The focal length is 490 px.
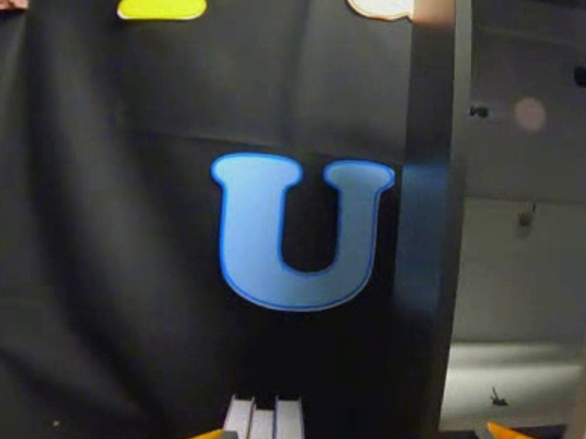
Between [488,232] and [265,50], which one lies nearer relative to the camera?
[488,232]

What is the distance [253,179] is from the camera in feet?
2.782

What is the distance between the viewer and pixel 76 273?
84.8 cm

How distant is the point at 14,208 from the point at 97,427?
0.527 metres

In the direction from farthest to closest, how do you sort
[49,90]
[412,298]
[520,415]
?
[49,90]
[412,298]
[520,415]

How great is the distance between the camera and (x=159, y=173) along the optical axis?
849mm

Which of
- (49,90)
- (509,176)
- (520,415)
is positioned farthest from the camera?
(49,90)

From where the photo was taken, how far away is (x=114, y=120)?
2.766 feet

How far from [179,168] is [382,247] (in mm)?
395

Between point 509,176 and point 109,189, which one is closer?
point 509,176

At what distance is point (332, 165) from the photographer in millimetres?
848

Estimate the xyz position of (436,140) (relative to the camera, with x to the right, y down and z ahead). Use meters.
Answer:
(0.139, -0.088, 0.450)

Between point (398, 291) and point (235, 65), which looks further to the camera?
point (235, 65)

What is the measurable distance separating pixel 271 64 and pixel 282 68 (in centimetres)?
2.2

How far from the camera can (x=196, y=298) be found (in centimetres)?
84.8

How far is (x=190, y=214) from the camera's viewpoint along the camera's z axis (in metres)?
0.848

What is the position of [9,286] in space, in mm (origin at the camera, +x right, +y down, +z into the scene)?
(-570, 153, 844)

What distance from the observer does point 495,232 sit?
2.199 ft

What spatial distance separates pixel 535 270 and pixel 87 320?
79.5 cm

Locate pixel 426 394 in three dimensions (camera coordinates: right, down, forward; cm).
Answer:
(11.5, 17.9, 39.6)

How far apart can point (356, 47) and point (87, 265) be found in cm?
68.8

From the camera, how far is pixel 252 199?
0.847m

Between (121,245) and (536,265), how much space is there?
0.704 meters
